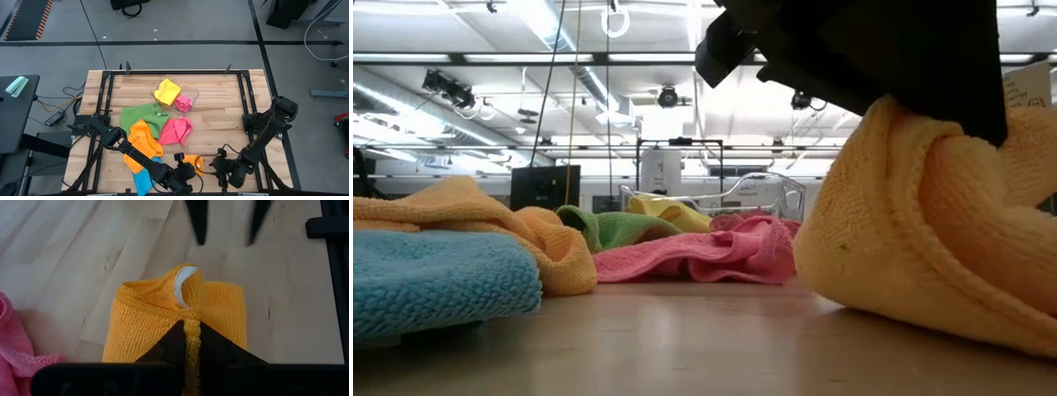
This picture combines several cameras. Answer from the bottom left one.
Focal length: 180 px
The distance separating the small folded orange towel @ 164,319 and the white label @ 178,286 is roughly 0.9 inches.
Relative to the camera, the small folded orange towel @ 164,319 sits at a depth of 4.2 inches.
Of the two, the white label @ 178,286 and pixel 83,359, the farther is pixel 83,359.
